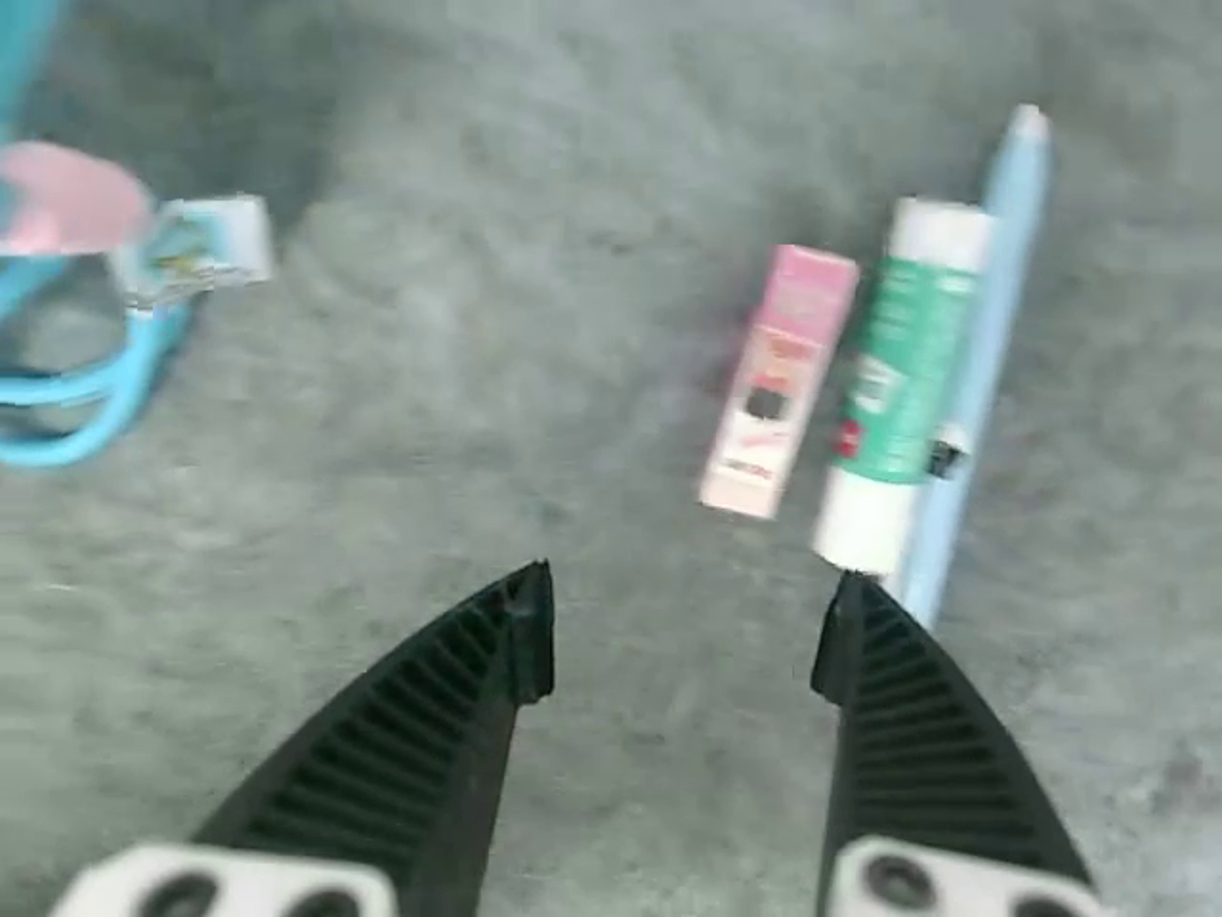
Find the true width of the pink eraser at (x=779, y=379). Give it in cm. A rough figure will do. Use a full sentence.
To grasp the pink eraser at (x=779, y=379), the gripper must open about 2 cm.
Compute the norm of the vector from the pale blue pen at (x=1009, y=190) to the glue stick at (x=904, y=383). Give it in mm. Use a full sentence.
The distance separating the pale blue pen at (x=1009, y=190) and the glue stick at (x=904, y=383) is roughly 48 mm.
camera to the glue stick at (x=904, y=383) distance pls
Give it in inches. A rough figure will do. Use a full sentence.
The camera sees the glue stick at (x=904, y=383) at a depth of 7 in.
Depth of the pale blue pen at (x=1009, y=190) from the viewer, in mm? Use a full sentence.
The distance from the camera to the pale blue pen at (x=1009, y=190) is 188 mm.
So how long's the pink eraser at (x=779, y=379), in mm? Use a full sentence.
The span of the pink eraser at (x=779, y=379) along its longest direction is 59 mm.
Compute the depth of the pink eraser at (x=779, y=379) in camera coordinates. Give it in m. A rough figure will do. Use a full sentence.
From where the picture was taken, the pink eraser at (x=779, y=379) is about 0.19 m away.
